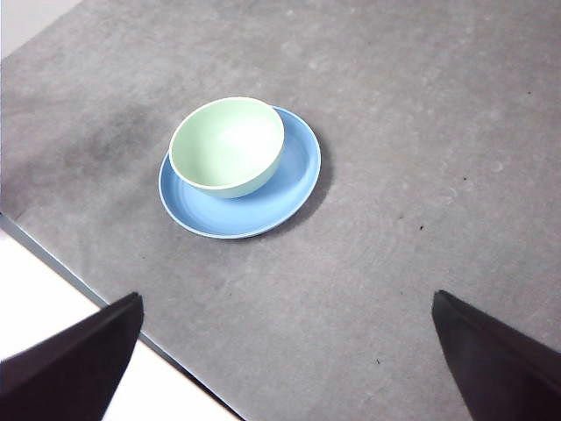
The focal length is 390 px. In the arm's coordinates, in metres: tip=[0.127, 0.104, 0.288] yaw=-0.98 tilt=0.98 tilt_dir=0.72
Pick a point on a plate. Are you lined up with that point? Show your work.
Plate: at (280, 194)
Going straight down, the gripper lands at: (347, 418)
Error right in the image: about -0.057 m
Error up in the image: about 0.231 m
Image right, in the arm's axes = (cos(yaw), sin(yaw)) = (cos(-0.98), sin(-0.98)) = (0.557, -0.830)
Image up, in the arm's axes = (-sin(yaw), cos(yaw)) = (0.830, 0.557)
Move = error right * image right + error up * image up = -0.057 * (0.557, -0.830) + 0.231 * (0.830, 0.557) = (0.160, 0.176) m
New position = tip + move = (0.127, 0.104) + (0.160, 0.176) = (0.287, 0.280) m
Distance to move = sqrt(0.160^2 + 0.176^2) = 0.238 m
Lined up (within 0.02 m)? 0.238 >= 0.02, so no
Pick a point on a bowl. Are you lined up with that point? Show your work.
Bowl: at (226, 146)
Going straight down, the gripper lands at: (347, 418)
Error right in the image: about -0.123 m
Error up in the image: about 0.302 m
Image right, in the arm's axes = (cos(yaw), sin(yaw)) = (cos(-0.98), sin(-0.98)) = (0.557, -0.830)
Image up, in the arm's axes = (-sin(yaw), cos(yaw)) = (0.830, 0.557)
Move = error right * image right + error up * image up = -0.123 * (0.557, -0.830) + 0.302 * (0.830, 0.557) = (0.182, 0.270) m
New position = tip + move = (0.127, 0.104) + (0.182, 0.270) = (0.309, 0.374) m
Distance to move = sqrt(0.182^2 + 0.270^2) = 0.326 m
Lined up (within 0.02 m)? 0.326 >= 0.02, so no
